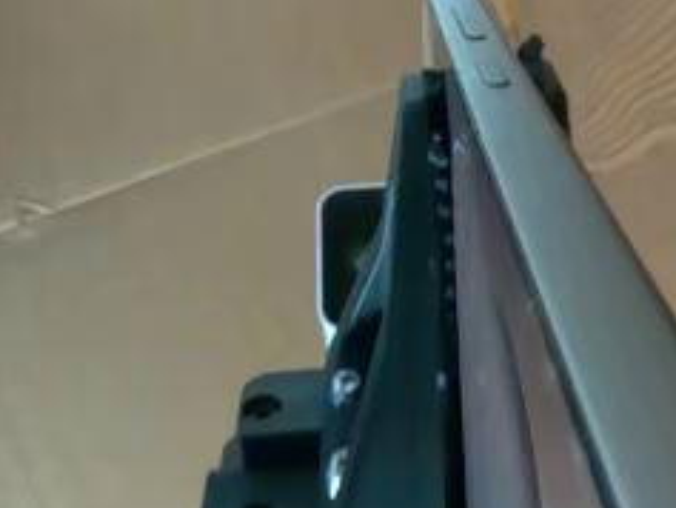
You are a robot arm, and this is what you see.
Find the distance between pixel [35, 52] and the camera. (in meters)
0.767 m.
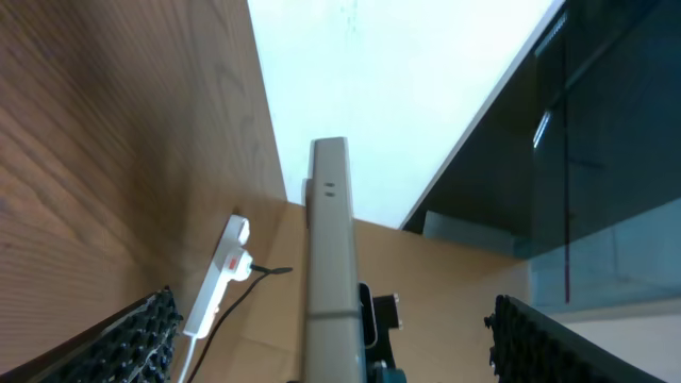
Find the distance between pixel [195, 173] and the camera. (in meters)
0.450 m.
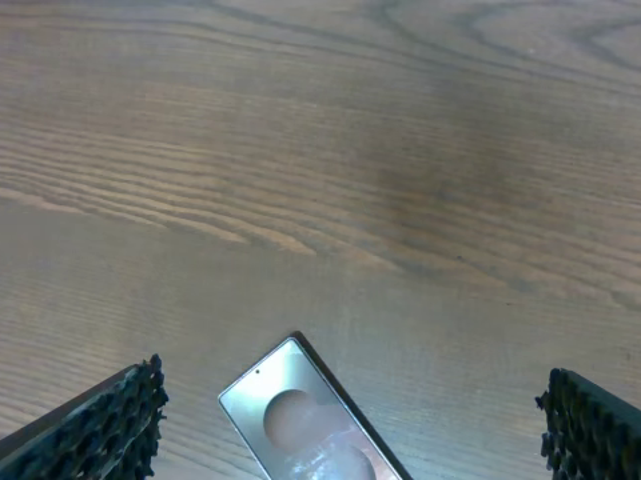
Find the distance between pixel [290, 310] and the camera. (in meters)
0.361 m.
